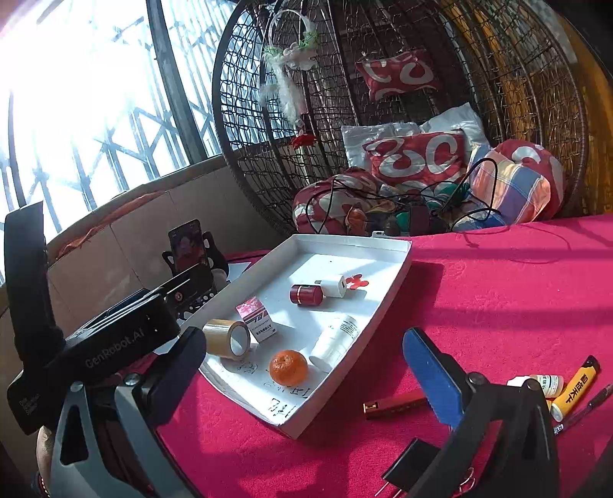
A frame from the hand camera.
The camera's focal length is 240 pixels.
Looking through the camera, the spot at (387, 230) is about 453 millimetres away.
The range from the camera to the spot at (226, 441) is 183 millimetres.
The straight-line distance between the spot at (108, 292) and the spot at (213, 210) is 405 millimetres.
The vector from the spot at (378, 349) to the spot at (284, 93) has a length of 642 millimetres.
